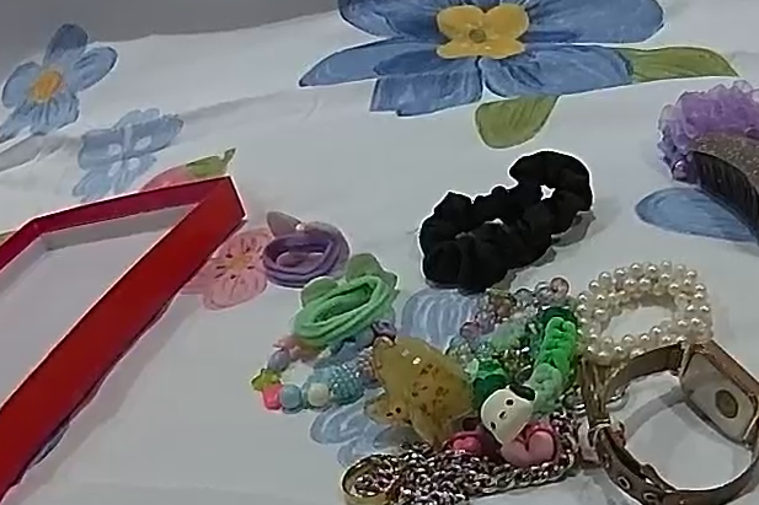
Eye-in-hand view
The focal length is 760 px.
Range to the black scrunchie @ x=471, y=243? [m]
The camera is 0.341 m from the black scrunchie @ x=471, y=243.

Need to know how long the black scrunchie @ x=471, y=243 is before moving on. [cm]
Looks like 9.0 cm.

